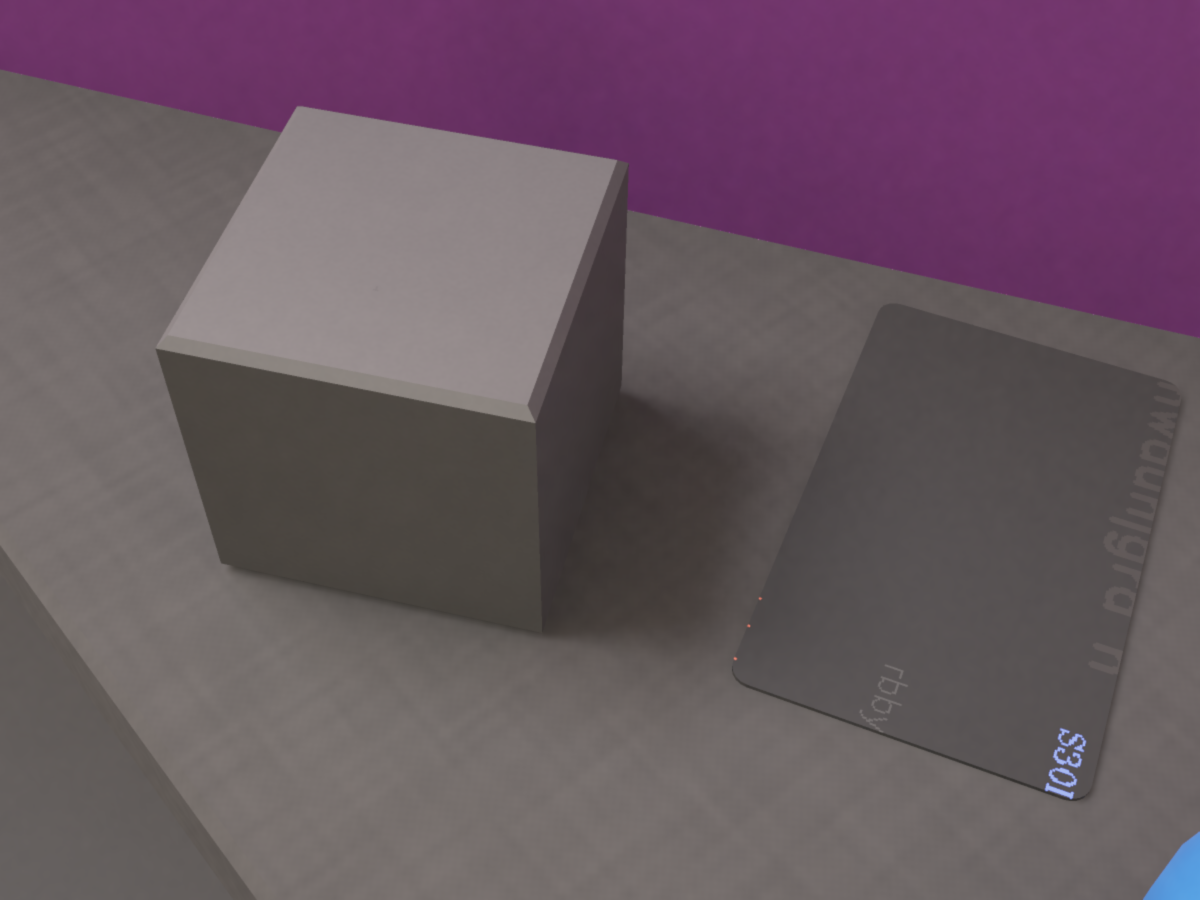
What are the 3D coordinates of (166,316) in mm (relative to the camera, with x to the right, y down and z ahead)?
(-78, -24, 280)

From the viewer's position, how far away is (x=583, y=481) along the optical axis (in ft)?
0.813

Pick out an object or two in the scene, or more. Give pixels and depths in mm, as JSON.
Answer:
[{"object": "cube", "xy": [406, 363], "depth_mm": 203}]

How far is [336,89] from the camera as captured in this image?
0.982 ft

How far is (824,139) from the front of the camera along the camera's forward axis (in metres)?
0.272

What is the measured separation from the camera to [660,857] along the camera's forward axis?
0.215 meters

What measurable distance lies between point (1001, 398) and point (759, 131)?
63mm

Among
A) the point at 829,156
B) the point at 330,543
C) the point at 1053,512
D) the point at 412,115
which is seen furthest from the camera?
the point at 412,115

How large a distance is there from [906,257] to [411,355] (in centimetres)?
11.8

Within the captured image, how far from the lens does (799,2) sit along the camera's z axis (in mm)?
253

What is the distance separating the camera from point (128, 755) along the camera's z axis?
120.7 centimetres

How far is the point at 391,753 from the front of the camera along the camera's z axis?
0.225 m

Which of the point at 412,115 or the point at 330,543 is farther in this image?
the point at 412,115

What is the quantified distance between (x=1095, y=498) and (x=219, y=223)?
0.166 m

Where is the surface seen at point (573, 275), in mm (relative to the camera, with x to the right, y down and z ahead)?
(-4, -24, 214)

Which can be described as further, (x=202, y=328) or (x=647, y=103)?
(x=647, y=103)

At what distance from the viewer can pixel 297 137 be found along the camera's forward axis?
23.1 cm

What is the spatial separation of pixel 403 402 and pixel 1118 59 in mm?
126
